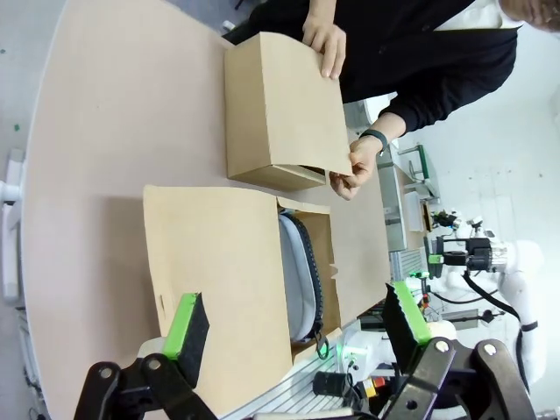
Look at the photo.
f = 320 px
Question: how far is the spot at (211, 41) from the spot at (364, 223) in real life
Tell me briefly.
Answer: Estimated: 0.71 m.

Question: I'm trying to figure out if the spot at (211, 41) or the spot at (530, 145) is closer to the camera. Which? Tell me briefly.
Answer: It's the spot at (211, 41).

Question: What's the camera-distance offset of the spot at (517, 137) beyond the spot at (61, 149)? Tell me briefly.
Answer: Roughly 2.25 m.

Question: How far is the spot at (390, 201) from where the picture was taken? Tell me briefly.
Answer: The camera is 2.27 m from the spot at (390, 201).

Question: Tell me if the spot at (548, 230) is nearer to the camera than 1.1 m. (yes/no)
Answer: No

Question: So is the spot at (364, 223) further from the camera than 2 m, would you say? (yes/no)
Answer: No

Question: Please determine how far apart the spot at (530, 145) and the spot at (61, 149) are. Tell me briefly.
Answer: About 3.57 m.

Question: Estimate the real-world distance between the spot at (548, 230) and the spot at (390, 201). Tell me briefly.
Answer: 1.83 m

